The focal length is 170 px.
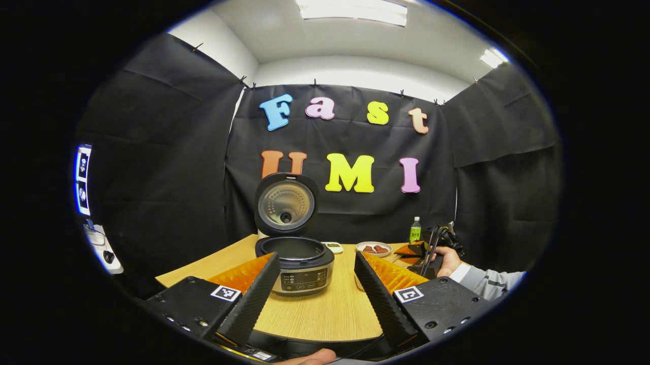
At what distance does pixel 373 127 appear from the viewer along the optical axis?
3.745ft

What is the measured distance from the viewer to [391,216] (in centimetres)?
107.7

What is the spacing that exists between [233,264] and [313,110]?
1.220 m

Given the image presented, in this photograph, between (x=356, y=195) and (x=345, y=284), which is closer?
(x=345, y=284)

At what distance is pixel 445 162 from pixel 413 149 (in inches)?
12.32

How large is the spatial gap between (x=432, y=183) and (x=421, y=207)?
0.233m

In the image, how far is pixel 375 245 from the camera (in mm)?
835

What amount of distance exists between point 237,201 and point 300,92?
1115 mm

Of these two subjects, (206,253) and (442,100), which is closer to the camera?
(206,253)

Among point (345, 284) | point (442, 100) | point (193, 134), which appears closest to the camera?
point (345, 284)

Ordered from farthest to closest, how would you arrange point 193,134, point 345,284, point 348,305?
point 193,134 → point 345,284 → point 348,305

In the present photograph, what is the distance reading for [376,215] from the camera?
108.4 centimetres

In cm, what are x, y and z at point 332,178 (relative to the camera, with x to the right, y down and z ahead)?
(5.8, -5.8, 110.8)

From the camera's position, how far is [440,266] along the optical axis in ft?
0.974

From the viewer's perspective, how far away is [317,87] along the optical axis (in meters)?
1.159

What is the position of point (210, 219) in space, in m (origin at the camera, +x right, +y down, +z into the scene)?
(-0.792, 0.267, 0.912)

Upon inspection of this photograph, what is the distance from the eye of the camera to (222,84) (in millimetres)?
844

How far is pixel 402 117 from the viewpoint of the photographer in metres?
1.153

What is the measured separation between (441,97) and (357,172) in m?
1.521

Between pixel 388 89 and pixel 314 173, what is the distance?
1236mm

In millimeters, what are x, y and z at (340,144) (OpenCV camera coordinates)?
(123, -340, 1131)

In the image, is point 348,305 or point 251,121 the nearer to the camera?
point 348,305

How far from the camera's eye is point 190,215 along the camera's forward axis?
2.531ft
